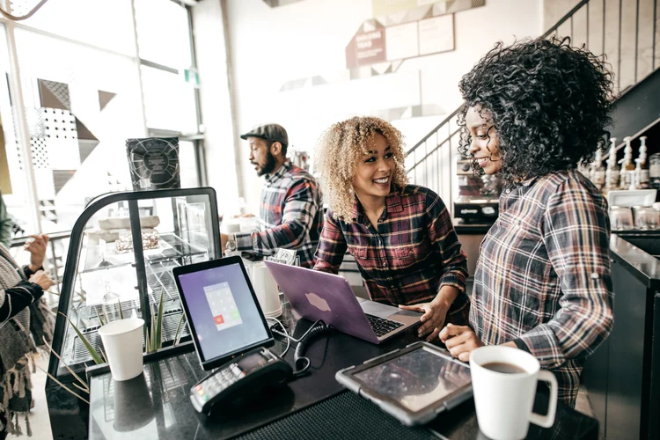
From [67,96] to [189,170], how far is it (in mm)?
2333

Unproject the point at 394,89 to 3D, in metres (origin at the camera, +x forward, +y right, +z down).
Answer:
(5.31, 0.86, -1.74)

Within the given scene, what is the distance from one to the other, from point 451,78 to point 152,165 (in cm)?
468

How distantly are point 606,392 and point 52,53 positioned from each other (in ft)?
17.3

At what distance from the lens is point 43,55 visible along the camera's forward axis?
396 centimetres

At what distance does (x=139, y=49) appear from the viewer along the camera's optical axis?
519cm

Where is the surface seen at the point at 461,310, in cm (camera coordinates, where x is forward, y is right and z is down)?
(153, 50, 34)

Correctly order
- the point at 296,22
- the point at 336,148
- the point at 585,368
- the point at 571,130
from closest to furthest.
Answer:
the point at 571,130 < the point at 336,148 < the point at 585,368 < the point at 296,22

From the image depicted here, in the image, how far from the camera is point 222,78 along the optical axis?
629cm

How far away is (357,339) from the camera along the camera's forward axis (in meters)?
1.03

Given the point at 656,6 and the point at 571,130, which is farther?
the point at 656,6

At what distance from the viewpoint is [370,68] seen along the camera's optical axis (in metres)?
5.44

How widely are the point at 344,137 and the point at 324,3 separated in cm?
490

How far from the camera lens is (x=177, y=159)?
3.98ft

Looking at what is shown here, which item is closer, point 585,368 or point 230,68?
point 585,368

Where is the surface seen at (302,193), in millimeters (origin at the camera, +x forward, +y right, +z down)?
(2412, -167, -162)

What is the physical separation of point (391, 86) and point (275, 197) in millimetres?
3420

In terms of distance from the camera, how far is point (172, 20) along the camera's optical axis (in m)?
5.90

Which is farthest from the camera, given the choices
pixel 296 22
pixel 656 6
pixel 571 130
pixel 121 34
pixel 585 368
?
pixel 296 22

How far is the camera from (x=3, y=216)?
2.26 meters

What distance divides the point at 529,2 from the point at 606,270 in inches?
197

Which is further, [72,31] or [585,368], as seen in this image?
[72,31]

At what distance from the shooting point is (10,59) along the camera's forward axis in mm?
3598
